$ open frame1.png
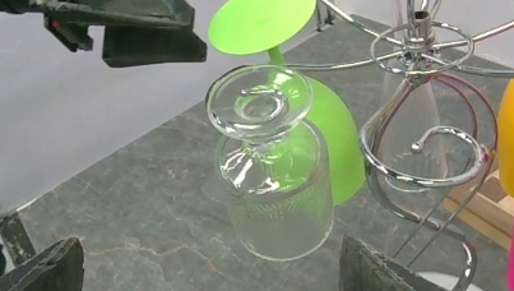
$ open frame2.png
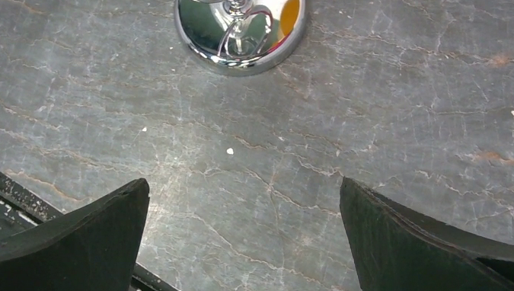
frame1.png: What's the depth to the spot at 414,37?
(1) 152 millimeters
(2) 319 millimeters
2
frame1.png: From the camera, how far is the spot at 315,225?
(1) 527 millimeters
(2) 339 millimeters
2
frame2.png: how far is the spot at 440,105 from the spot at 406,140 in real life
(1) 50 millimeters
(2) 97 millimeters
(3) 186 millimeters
1
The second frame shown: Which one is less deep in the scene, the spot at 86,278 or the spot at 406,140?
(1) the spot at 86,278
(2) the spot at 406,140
1
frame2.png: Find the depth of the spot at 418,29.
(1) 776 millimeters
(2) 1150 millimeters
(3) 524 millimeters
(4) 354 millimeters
4
